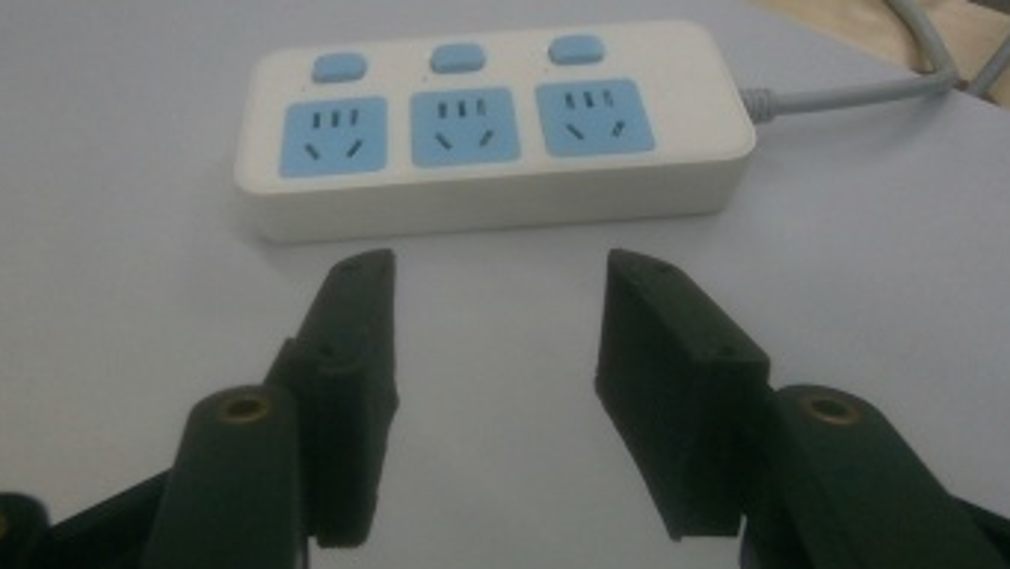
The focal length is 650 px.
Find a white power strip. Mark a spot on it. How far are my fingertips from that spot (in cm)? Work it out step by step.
Where the fingertips would meet: pixel (494, 295), depth ≈ 11.2 cm
White power strip: pixel (490, 125), depth ≈ 20.9 cm
Ahead = object depth - fingertip depth = 20.9 - 11.2 = 9.7 cm
Right of the fingertips ≈ 0.6 cm
Down from the fingertips ≈ -4.9 cm
Straight-line distance = √(ahead² + right² + down²) = √(9.7² + 0.6² + (-4.9)²) = 10.9 cm
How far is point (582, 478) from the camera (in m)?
0.176
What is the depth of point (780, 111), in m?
0.224
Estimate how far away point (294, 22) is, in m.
0.295
